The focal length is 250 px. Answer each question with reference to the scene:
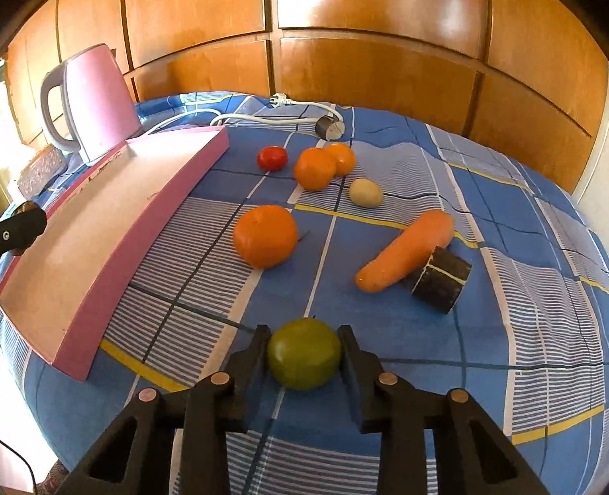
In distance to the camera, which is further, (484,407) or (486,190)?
(486,190)

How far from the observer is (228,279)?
5.77 inches

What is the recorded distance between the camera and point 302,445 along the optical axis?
81 mm

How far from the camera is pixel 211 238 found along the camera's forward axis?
175 millimetres

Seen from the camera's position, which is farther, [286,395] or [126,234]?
[126,234]

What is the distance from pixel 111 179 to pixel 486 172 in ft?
1.714

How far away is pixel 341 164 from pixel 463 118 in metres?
0.348

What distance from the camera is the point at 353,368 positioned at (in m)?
0.083

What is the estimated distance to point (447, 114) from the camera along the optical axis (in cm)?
35.9

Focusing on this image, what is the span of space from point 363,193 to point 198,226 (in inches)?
5.32

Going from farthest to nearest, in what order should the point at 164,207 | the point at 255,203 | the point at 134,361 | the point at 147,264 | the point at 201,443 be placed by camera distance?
the point at 255,203
the point at 164,207
the point at 147,264
the point at 134,361
the point at 201,443

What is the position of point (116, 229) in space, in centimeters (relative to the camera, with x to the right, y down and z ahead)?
(-17.5, -2.0, 18.0)

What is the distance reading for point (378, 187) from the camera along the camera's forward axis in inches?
7.57

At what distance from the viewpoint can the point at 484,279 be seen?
143mm

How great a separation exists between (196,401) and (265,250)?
0.092 meters

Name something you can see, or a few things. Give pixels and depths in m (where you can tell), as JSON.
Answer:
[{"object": "small dark cylinder", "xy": [330, 128], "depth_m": 0.283}, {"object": "red tomato", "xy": [271, 158], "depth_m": 0.231}, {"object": "green round fruit", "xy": [304, 353], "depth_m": 0.090}, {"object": "wooden panel wall", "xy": [348, 48]}, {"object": "small pale potato", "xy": [365, 193], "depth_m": 0.192}, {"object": "carrot", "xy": [406, 250], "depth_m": 0.140}]

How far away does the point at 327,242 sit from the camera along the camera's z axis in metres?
0.170

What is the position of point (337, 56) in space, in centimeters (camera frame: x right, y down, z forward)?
(5.9, -34.5, 33.9)
